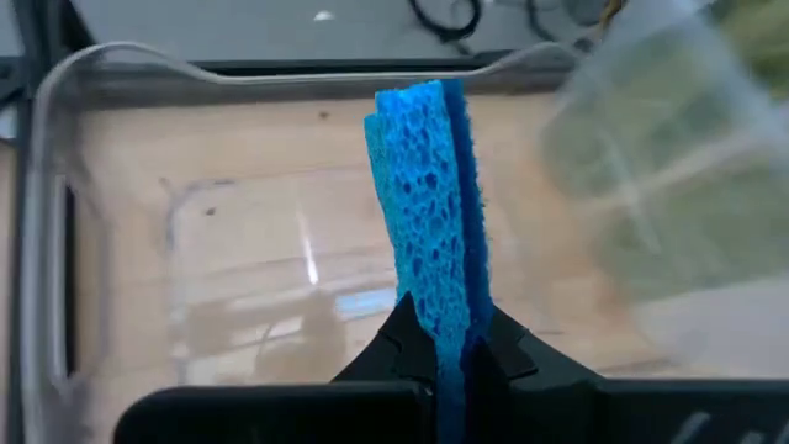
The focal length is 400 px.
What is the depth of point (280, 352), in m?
0.223
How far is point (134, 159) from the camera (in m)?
0.234
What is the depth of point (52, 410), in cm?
18.1
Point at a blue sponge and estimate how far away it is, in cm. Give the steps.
Pixel: (417, 133)
Edges: (410, 87), (464, 412)
Size in pixels = √((464 − 410)² + (412 − 87)²) = 329 px
Actual size ≈ 6.1 cm
Distance from the camera = focal length × actual size / size in pixels = 400 × 6.1 / 329 = 7.4 cm
